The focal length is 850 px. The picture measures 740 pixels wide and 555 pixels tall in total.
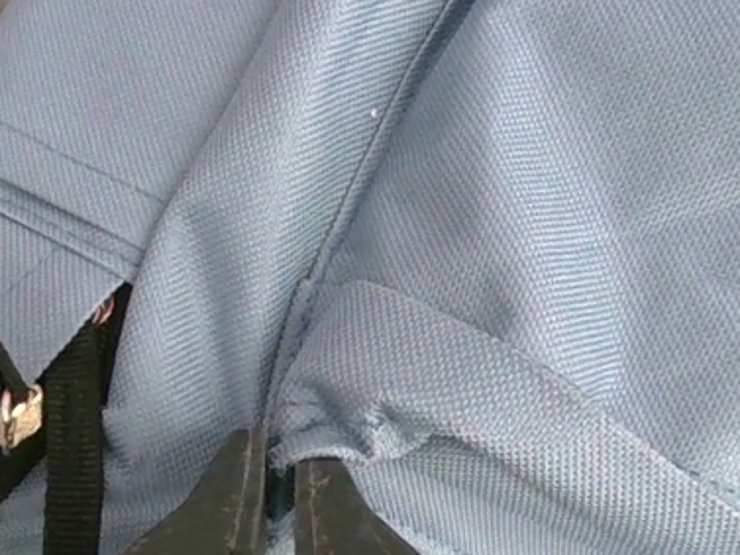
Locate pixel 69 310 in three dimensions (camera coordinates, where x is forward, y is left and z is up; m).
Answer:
(0.155, 0.057, -0.006)

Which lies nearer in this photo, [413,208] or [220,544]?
[220,544]

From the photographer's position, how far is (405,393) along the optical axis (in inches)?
5.65

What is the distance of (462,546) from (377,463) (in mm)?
26

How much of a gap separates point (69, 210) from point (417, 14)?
0.08 m

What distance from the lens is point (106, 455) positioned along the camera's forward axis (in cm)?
15.3

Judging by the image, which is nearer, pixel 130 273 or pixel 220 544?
pixel 220 544

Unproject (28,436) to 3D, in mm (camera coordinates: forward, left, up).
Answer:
(150, 63, -29)

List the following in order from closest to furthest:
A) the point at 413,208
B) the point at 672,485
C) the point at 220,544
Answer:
the point at 220,544, the point at 672,485, the point at 413,208

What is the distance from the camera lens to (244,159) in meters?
0.16

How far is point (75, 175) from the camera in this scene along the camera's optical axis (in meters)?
0.16

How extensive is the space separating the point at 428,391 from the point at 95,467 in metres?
0.06

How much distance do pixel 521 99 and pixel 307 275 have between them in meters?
0.05

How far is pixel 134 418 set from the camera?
0.15 metres

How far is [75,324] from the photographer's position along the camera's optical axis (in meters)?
0.15

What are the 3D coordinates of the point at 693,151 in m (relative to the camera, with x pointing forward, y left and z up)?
(0.163, -0.058, 0.022)

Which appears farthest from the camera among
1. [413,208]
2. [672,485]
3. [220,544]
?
[413,208]

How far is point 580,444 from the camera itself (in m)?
0.14

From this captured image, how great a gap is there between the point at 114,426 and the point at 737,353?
4.43 inches

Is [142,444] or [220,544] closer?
[220,544]

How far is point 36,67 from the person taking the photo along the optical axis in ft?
0.56

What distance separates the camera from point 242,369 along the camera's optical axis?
159 mm

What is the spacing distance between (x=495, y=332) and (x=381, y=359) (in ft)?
0.07
